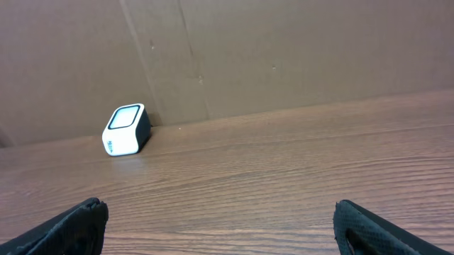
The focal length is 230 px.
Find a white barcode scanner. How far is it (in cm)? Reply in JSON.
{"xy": [126, 134], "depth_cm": 54.3}
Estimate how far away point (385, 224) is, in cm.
7.1
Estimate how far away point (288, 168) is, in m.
0.395
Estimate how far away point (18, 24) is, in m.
0.620
